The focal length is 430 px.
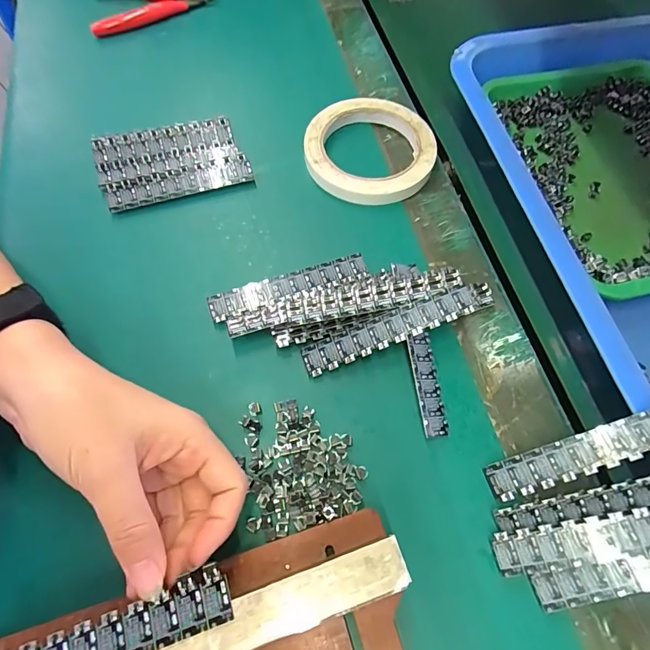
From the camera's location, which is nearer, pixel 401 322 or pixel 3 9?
pixel 401 322

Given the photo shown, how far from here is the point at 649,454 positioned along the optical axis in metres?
0.21

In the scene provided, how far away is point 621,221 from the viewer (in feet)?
1.04

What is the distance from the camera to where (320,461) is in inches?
9.49

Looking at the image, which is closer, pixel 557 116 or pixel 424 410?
pixel 424 410

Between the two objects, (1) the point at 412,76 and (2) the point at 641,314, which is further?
(1) the point at 412,76

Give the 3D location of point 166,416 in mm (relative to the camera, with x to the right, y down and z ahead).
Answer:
(-76, 44, 203)

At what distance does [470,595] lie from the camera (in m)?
0.22

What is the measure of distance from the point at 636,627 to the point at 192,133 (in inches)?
16.44

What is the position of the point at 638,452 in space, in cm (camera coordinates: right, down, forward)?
(15.9, 6.5, 21.7)

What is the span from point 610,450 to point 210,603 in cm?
20.7

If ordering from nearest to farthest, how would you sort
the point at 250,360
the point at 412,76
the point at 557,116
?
1. the point at 250,360
2. the point at 557,116
3. the point at 412,76

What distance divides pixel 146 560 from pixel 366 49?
17.68 inches

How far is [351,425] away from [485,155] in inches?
9.92

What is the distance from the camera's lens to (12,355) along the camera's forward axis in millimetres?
200

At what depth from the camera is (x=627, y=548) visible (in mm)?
203

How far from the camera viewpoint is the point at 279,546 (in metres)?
0.22

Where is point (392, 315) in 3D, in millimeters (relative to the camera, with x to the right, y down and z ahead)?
(42, -6, 263)

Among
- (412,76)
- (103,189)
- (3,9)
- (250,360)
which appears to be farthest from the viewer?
(3,9)

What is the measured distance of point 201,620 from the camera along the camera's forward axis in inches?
7.05

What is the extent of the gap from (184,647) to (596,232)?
353 millimetres

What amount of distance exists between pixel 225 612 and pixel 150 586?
33mm

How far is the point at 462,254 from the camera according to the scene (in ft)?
1.02
